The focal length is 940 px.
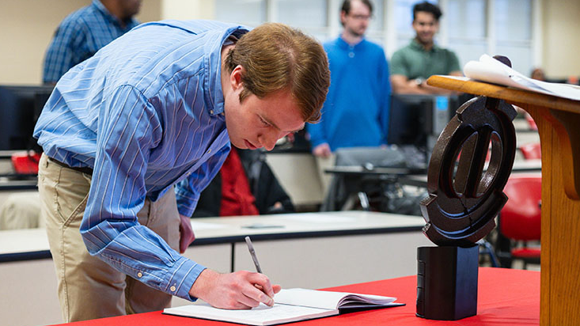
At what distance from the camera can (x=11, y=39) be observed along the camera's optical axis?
1182 cm

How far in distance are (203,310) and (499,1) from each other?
533 inches

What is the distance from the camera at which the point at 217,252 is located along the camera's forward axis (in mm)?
3249

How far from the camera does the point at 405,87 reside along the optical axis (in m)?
6.92

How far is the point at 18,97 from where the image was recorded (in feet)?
15.4

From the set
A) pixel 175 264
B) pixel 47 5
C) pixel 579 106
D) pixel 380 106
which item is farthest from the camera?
pixel 47 5

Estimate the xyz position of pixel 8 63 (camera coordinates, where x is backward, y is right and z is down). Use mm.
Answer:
(-11832, -3472, -1226)

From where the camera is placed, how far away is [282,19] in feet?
40.9

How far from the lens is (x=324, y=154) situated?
617 cm

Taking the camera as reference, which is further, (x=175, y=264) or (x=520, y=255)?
(x=520, y=255)

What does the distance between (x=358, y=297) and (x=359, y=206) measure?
3.87m

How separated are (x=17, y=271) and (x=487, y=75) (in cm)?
182

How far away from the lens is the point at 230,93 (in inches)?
69.0

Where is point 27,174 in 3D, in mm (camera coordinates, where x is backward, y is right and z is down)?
(-5015, -1374, 60)

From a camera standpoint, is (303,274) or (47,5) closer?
(303,274)

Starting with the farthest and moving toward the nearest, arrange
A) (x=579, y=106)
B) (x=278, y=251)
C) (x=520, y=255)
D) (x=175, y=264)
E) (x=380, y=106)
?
(x=380, y=106) → (x=520, y=255) → (x=278, y=251) → (x=175, y=264) → (x=579, y=106)

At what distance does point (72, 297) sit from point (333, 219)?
77.7 inches

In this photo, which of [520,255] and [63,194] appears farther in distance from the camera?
[520,255]

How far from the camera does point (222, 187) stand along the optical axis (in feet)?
14.7

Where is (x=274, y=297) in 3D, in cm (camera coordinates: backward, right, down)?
(-180, -3, 26)

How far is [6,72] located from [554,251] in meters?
11.0

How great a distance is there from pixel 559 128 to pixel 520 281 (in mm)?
657

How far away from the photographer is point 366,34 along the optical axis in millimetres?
12805
